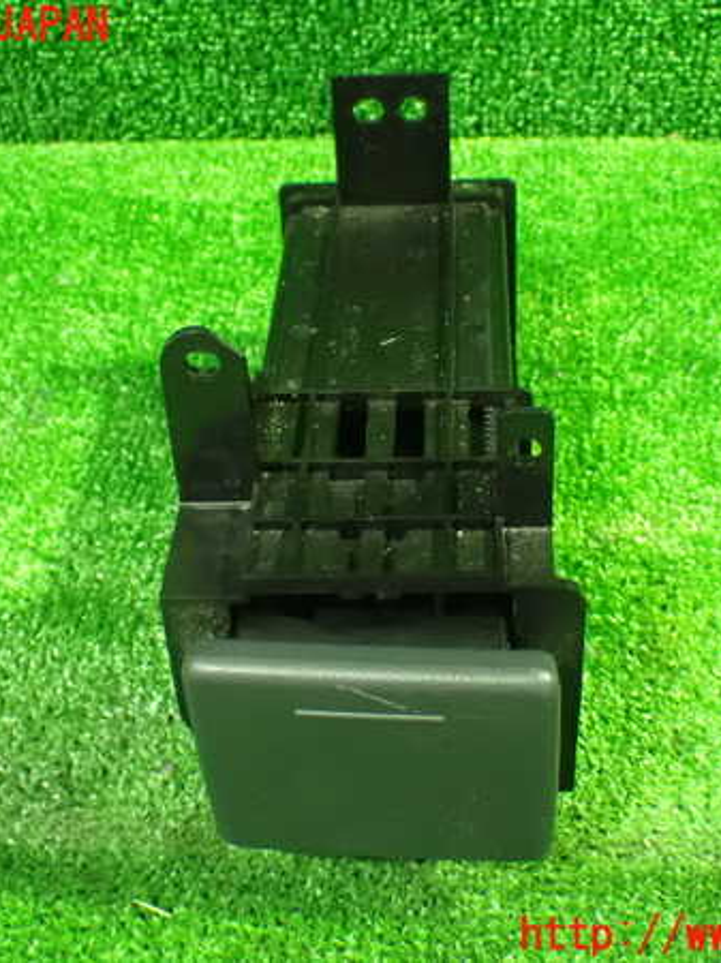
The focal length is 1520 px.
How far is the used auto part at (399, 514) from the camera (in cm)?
50.3
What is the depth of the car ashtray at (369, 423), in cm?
50.3
